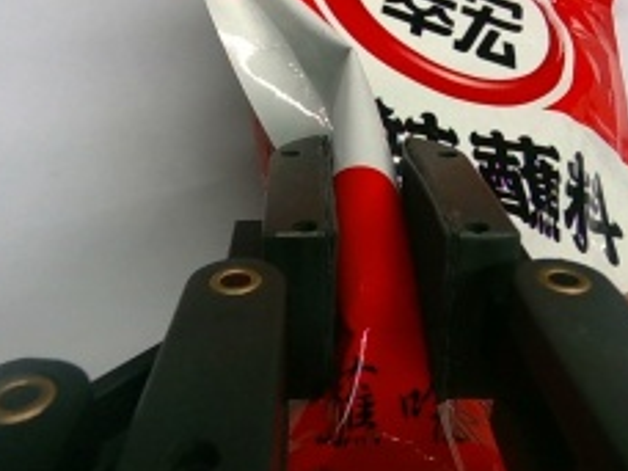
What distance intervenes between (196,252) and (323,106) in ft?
0.155

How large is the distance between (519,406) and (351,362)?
0.90 inches

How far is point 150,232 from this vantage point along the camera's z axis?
0.462 ft

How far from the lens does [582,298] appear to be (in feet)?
0.237

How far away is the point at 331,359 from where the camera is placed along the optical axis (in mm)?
83

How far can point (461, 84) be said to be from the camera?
0.468ft

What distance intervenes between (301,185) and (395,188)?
2.0 cm

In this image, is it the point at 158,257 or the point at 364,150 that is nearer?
the point at 364,150

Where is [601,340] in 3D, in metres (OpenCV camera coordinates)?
(0.032, 0.011, 0.065)

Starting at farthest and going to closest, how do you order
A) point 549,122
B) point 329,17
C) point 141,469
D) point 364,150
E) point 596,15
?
point 596,15 → point 549,122 → point 329,17 → point 364,150 → point 141,469

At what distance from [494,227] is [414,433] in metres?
0.031

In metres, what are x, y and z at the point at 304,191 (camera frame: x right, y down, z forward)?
(-0.001, -0.007, 0.091)

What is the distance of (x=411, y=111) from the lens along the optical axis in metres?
0.130

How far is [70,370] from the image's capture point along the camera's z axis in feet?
0.211

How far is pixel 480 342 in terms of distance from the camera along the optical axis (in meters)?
0.084

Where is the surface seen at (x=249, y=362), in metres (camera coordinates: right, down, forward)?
(-0.007, 0.013, 0.062)

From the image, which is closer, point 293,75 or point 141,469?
point 141,469

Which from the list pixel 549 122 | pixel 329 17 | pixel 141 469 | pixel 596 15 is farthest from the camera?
pixel 596 15

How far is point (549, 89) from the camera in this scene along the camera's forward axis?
157 mm

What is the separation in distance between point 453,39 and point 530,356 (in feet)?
0.336

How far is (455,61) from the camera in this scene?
14.5 centimetres

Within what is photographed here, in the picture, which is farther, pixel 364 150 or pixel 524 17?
pixel 524 17
